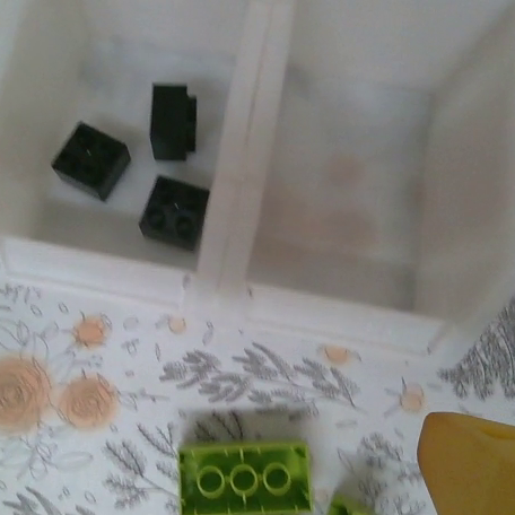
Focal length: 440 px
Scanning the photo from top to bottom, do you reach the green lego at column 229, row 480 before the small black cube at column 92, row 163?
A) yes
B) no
B)
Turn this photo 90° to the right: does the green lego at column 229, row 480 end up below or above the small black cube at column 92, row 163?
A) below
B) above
A)
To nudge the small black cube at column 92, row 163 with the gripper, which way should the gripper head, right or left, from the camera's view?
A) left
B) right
A)
